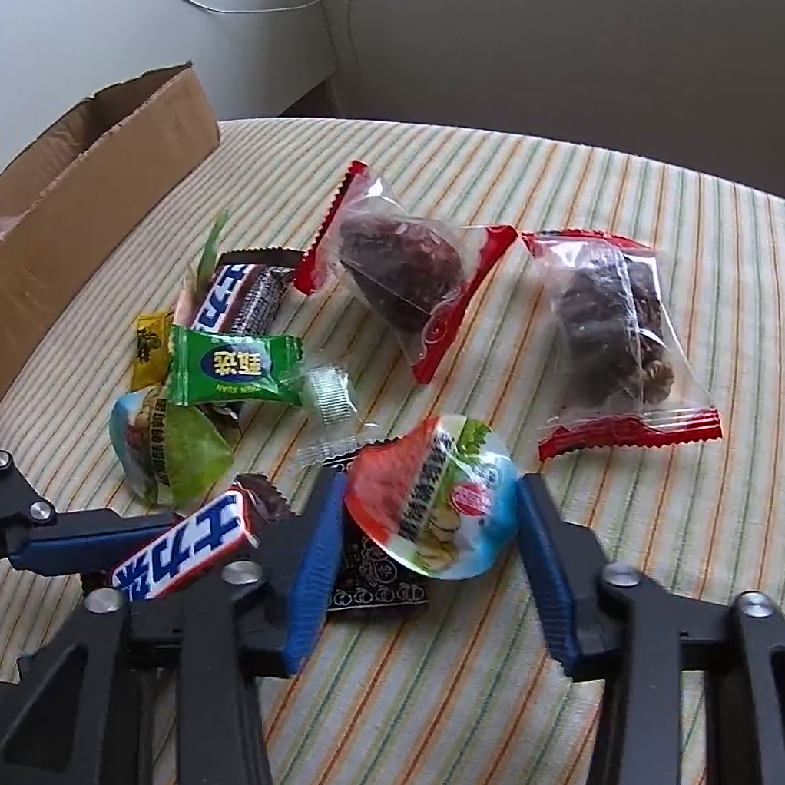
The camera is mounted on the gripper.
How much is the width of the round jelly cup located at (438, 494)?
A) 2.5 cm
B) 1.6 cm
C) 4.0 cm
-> C
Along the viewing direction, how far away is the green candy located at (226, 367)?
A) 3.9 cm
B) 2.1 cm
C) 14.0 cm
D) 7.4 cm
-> C
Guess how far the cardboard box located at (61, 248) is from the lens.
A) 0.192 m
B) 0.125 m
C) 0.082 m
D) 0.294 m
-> A
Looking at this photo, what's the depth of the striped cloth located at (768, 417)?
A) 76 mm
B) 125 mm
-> B
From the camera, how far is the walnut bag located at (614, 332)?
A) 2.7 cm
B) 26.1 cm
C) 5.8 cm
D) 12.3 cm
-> D
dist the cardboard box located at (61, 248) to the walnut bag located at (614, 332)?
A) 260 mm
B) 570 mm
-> A
